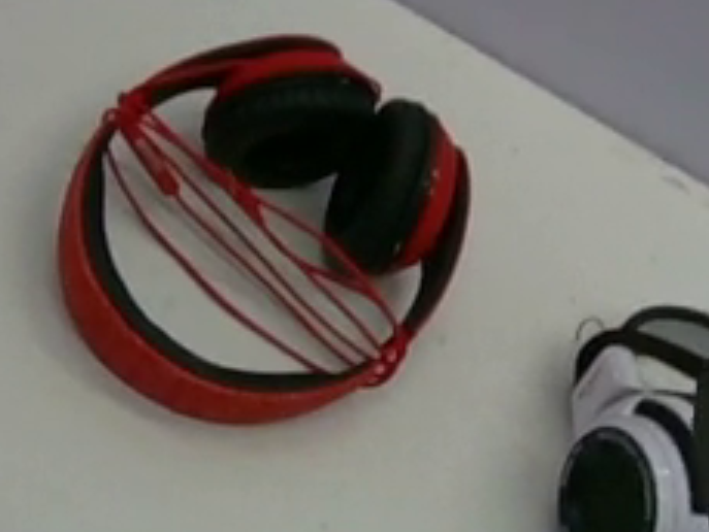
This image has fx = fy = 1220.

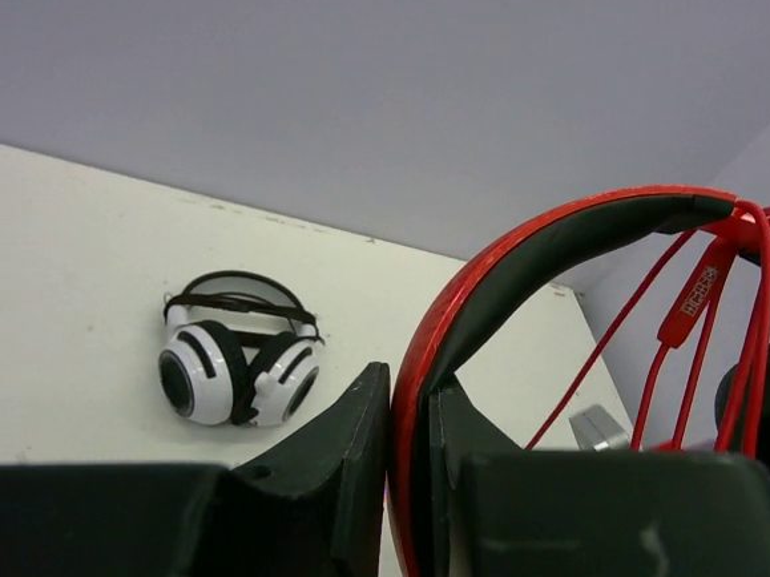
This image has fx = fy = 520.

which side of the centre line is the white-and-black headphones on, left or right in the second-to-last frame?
right
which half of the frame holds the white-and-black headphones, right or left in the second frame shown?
left
